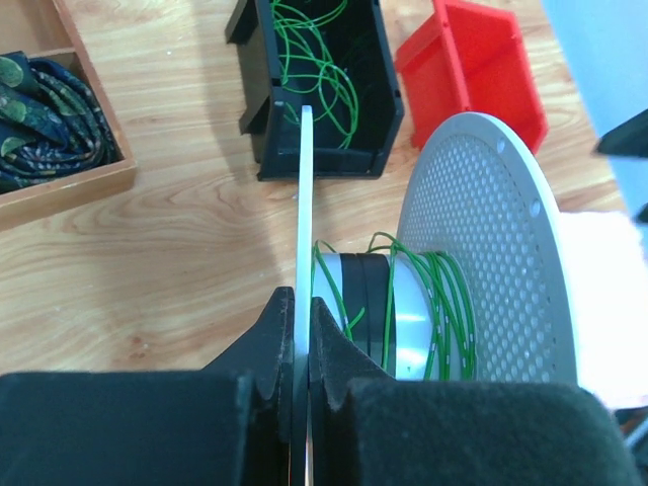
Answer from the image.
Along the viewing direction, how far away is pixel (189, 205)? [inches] 14 in.
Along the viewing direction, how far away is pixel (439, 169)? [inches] 8 in.
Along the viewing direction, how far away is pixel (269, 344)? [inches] 4 in.
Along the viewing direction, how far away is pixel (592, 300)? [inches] 20 in.
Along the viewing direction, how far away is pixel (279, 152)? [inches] 14 in.
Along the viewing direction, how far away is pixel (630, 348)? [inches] 21 in.
